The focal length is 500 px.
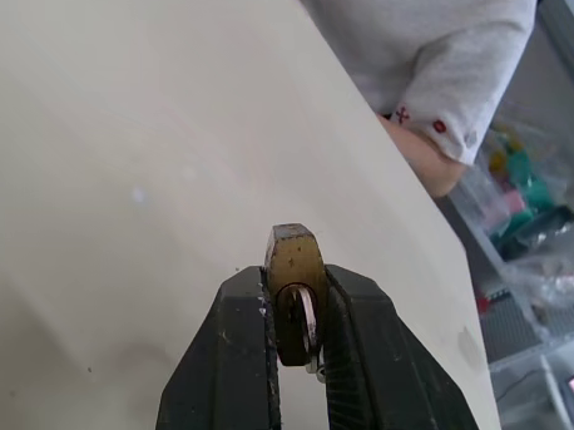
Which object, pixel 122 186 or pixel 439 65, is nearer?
pixel 122 186

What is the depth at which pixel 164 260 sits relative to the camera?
146mm

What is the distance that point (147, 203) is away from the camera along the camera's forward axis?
6.05 inches

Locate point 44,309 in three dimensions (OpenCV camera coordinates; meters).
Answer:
(-0.054, 0.021, 0.104)

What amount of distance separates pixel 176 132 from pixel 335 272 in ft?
0.392

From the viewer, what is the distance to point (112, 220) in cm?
13.7

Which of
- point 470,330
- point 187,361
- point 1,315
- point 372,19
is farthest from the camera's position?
point 372,19

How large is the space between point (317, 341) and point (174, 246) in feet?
0.260

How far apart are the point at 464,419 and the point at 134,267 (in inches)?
3.78

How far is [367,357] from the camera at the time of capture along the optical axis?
0.069 m

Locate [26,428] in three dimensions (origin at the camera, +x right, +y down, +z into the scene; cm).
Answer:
(-4.9, 4.0, 8.6)

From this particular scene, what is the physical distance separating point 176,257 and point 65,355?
0.054 m

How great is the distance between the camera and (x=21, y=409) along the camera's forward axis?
3.45 inches

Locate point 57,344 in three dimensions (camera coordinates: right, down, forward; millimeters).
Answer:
(-50, 28, 102)

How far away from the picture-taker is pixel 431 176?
79.6 cm

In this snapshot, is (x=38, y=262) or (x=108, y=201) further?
(x=108, y=201)

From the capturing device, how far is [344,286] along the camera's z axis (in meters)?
0.085

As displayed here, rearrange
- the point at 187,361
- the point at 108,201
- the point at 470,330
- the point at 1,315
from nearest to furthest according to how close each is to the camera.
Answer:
the point at 187,361 → the point at 1,315 → the point at 108,201 → the point at 470,330

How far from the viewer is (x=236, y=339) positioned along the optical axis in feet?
0.231

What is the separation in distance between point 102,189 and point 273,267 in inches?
2.79

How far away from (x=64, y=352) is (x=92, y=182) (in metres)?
0.054

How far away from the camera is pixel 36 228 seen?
0.113 metres

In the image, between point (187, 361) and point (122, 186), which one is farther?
point (122, 186)
